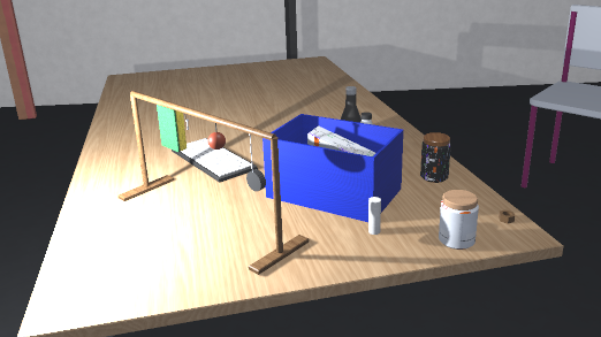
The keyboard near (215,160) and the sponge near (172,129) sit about 1 ft from each other.
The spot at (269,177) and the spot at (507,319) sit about 3 ft from each other.
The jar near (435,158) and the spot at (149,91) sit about 5 ft from each other.
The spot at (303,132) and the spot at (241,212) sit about 1 ft from each other.
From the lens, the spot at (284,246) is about 4 ft away.
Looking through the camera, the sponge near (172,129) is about 4 ft away.
